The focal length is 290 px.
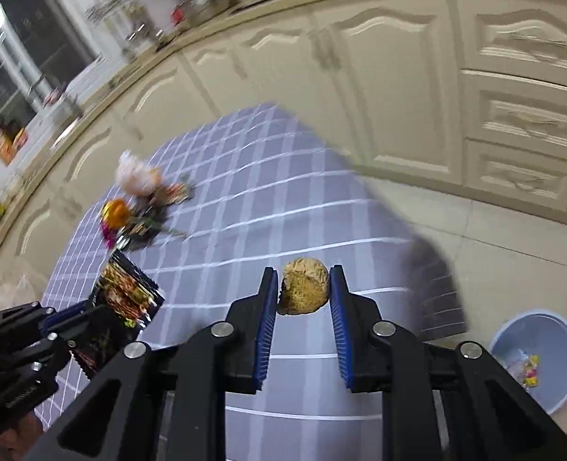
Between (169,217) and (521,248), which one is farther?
(521,248)

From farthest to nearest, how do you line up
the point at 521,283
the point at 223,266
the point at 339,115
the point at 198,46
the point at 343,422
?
the point at 198,46
the point at 339,115
the point at 521,283
the point at 223,266
the point at 343,422

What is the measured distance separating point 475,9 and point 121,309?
768mm

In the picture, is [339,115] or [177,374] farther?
[339,115]

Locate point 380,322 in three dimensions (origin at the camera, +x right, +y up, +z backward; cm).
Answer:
(3.0, -2.9, -8.3)

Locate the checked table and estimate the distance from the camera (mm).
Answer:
[301,214], 231 mm

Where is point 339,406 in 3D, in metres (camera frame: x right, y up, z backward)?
(0.029, -0.099, -0.137)

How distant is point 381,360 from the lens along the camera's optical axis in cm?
7.2

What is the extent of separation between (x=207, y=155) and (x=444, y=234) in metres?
0.852

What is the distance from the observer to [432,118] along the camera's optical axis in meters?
0.724

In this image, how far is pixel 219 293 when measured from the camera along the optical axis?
22.2 centimetres

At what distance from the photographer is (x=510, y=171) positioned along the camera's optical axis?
26.42 inches

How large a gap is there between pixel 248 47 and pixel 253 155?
83.8cm

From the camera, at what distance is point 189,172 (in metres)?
0.359

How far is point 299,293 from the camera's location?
11.7 centimetres

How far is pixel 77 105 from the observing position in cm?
121.3

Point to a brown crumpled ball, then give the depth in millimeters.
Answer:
(304, 291), 117 millimeters

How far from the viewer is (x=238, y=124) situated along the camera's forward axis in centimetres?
37.8

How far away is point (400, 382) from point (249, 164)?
0.907 ft
